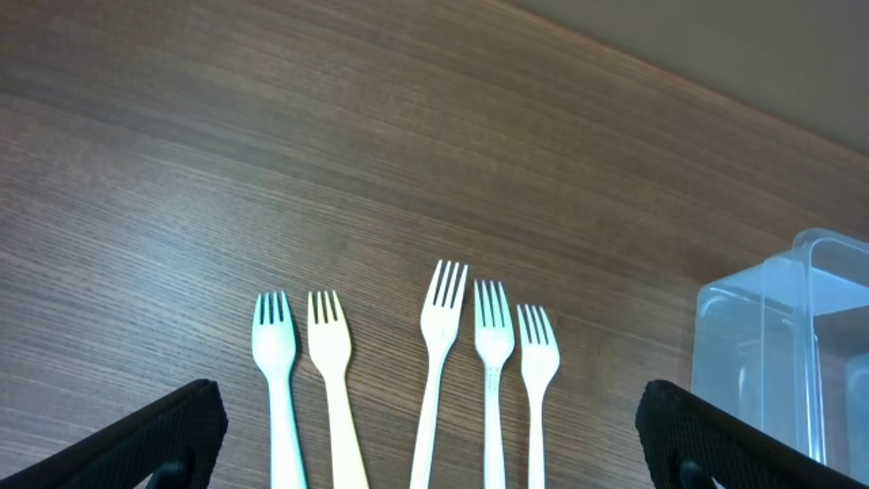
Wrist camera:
| the container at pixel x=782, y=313 side relative to gripper (left/right) | right |
| lateral correction for the white fork at pixel x=441, y=307 | right by 0.5 cm |
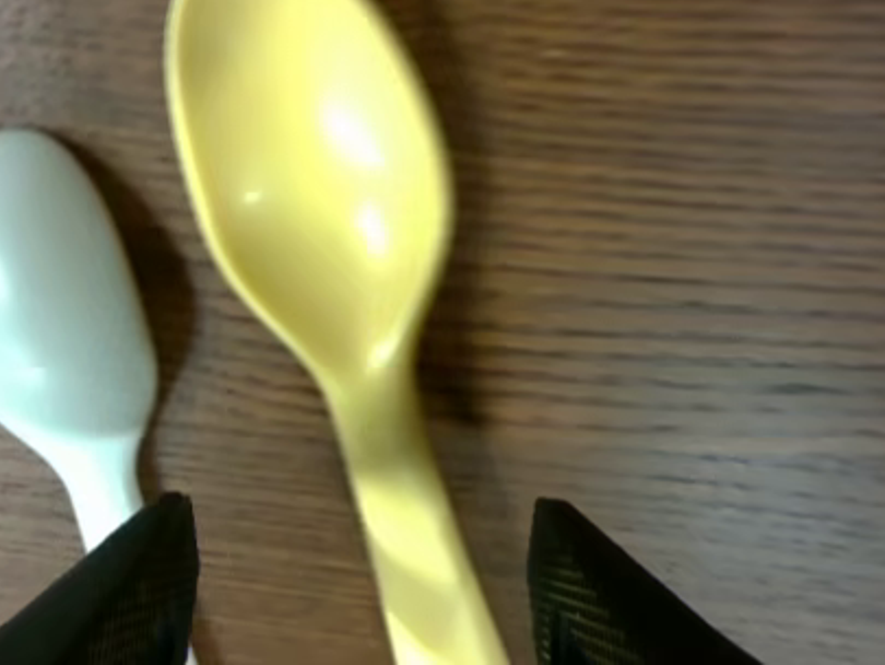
| the white spoon at pixel x=40, y=313 side relative to gripper (left/right) | left |
